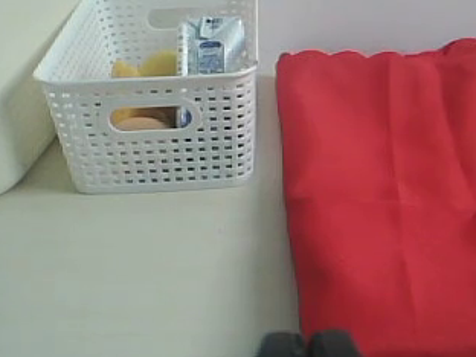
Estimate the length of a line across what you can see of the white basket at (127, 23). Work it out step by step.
True size ~ 13.5 cm
Opposite edges: (45, 91), (254, 83)
Size in the image = sqrt((254 - 45)**2 + (91 - 83)**2) = 209 px
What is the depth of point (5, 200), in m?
0.528
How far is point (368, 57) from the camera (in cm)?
71.4
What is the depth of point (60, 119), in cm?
50.2
